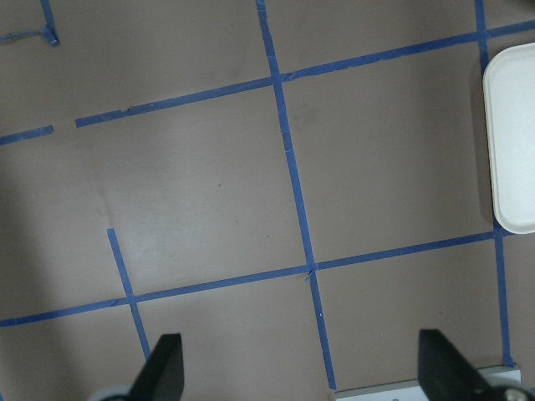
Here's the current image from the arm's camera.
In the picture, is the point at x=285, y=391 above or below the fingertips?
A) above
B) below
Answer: B)
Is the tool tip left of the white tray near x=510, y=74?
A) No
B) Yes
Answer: B)
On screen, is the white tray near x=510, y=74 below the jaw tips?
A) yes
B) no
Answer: B)
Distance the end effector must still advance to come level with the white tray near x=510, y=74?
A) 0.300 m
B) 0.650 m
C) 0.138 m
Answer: A)
